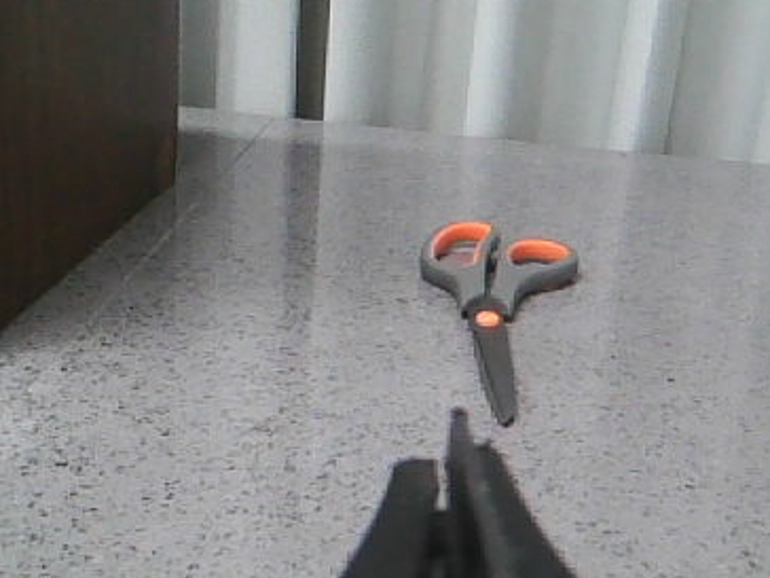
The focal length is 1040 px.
L/R offset to the scissors @ (487, 293) from the tips in metres?
Answer:
Right: 0.019 m
Robot, how far forward along the tool axis is the scissors @ (487, 293) from your fingertips?
[A] 1.280 m
[B] 0.341 m
[C] 0.661 m
[D] 0.176 m
Answer:
B
